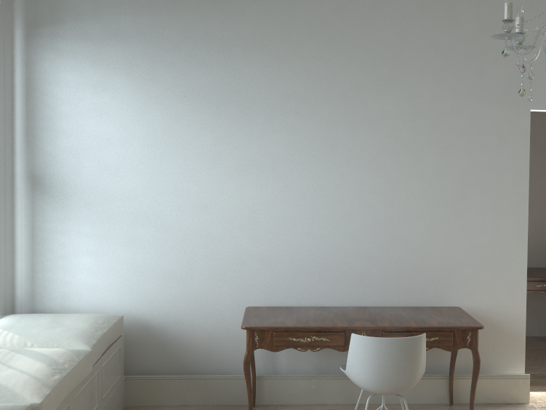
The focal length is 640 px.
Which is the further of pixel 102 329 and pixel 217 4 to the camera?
pixel 217 4

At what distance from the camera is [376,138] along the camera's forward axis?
171 inches

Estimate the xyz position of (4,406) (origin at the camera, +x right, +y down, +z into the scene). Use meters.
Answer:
(-1.06, 0.79, 2.64)

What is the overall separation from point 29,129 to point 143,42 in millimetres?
947

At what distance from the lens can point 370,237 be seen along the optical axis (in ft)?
14.4

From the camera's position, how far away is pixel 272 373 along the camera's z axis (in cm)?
444

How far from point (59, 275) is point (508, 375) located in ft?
10.2

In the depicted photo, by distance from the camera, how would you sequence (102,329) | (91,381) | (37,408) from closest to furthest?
(37,408), (91,381), (102,329)

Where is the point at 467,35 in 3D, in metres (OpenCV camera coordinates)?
(1.32, -1.15, 4.29)

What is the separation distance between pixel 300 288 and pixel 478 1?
2288 millimetres

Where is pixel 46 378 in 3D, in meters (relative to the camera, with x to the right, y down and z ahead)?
(-1.02, 0.78, 3.01)

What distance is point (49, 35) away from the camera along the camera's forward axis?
4.32m

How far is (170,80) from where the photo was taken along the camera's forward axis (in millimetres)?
4333

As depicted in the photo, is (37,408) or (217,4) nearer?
(37,408)

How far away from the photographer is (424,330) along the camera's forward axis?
379cm

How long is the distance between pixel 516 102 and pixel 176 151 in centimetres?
234

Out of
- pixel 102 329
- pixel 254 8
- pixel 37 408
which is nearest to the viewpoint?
pixel 37 408

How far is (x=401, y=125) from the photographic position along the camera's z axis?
4329 mm

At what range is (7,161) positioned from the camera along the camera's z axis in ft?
14.2

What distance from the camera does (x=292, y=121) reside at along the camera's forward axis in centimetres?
434

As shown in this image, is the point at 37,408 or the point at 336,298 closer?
the point at 37,408

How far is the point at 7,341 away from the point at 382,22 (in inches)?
119

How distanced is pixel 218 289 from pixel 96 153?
122cm
